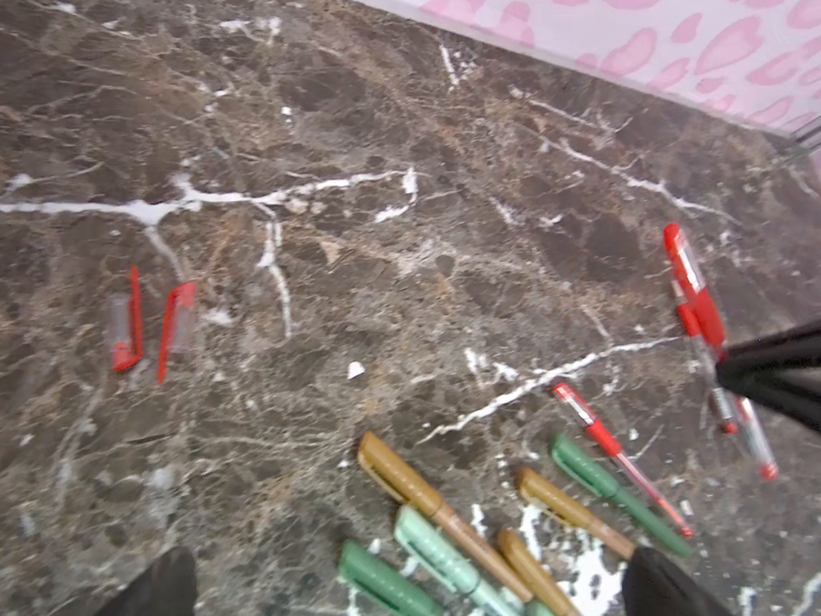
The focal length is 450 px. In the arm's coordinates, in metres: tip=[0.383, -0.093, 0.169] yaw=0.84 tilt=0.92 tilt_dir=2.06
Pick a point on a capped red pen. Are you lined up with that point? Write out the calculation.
Capped red pen: pixel (616, 451)
Where the gripper would land, going straight down: (282, 533)
Offset right in the image ≈ 0.234 m
Offset up in the image ≈ 0.046 m
Image right, in the arm's axes = (cos(yaw), sin(yaw)) = (cos(0.84), sin(0.84)) = (0.667, 0.745)
Image up, in the arm's axes = (-sin(yaw), cos(yaw)) = (-0.745, 0.667)
Move = offset right · image right + offset up · image up = 0.234 · (0.667, 0.745) + 0.046 · (-0.745, 0.667) = (0.122, 0.205) m
Goal = tip + move = (0.383, -0.093) + (0.122, 0.205) = (0.505, 0.112) m
Distance to move = √(0.122² + 0.205²) = 0.239 m
Lined up (within 0.02 m)? 0.239 ≥ 0.02, so no
